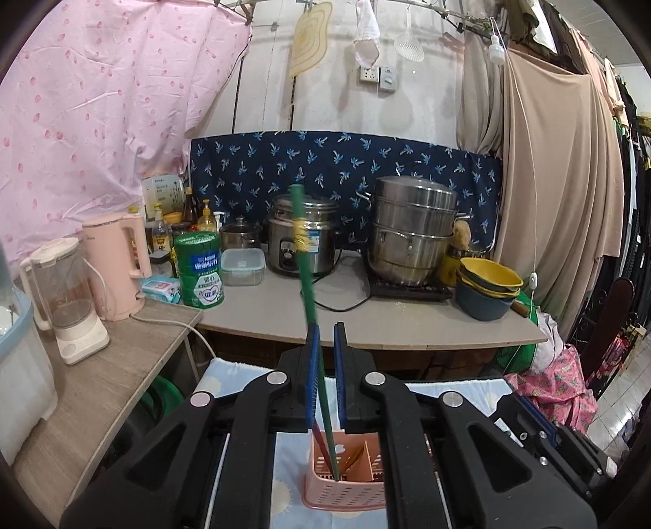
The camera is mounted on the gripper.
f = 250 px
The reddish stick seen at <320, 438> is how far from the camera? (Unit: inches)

8.1

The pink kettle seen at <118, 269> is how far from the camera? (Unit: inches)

16.7

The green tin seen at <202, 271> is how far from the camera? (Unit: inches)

22.2

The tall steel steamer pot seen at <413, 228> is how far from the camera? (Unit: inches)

26.7

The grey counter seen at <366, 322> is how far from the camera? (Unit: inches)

25.0

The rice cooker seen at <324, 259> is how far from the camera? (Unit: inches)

33.5

